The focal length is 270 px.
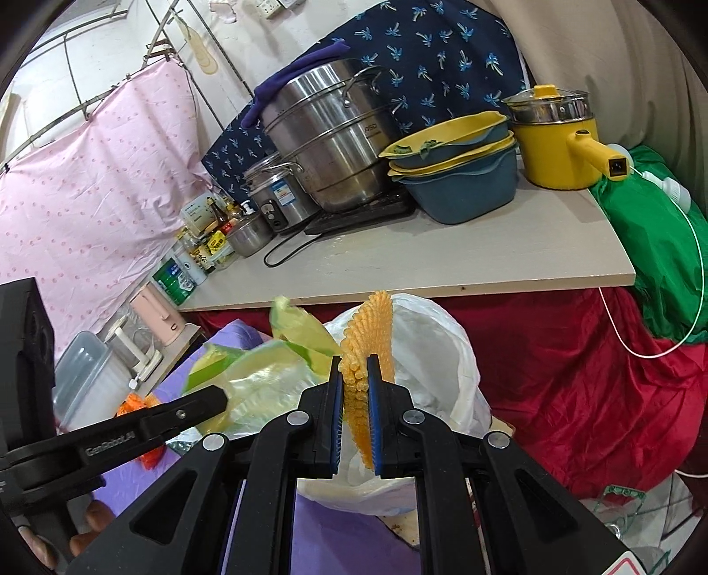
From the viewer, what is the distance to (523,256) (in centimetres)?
28.2

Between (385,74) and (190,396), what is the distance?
891 mm

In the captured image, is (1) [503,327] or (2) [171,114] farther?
(2) [171,114]

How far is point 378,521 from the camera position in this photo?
1.032 feet

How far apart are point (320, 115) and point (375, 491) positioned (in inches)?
22.52

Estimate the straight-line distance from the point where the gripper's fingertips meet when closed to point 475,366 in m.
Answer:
0.14

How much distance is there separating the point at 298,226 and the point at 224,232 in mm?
534

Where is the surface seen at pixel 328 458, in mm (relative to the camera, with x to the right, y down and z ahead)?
(-7, 43, 64)

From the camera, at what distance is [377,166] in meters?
0.52

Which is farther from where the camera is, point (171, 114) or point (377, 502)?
point (171, 114)

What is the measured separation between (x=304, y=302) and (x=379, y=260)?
0.15m

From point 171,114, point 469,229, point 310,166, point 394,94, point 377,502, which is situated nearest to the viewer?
point 377,502

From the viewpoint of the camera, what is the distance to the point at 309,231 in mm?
644

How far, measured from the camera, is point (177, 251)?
100.7cm

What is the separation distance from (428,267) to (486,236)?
9.8cm

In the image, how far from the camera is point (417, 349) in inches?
14.41

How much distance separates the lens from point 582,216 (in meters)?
0.27

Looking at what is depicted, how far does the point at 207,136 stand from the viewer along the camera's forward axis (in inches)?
44.03

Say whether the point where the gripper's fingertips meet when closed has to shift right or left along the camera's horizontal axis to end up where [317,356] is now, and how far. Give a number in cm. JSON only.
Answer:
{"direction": "left", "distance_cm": 2.5}

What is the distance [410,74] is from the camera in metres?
0.59

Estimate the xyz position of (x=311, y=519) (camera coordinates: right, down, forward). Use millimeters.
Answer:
(-44, 221, 204)

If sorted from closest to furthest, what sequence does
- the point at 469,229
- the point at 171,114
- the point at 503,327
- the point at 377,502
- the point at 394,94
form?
1. the point at 377,502
2. the point at 469,229
3. the point at 503,327
4. the point at 394,94
5. the point at 171,114

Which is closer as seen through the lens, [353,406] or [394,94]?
[353,406]

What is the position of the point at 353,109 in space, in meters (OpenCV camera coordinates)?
(-0.005, -0.362, 0.441)

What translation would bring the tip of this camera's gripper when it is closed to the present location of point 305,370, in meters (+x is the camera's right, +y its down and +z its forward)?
(-0.032, 0.009, 0.035)

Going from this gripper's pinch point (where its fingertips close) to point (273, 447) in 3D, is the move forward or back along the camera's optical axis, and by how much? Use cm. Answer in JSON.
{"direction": "back", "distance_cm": 6.7}

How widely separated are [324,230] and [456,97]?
0.51 metres
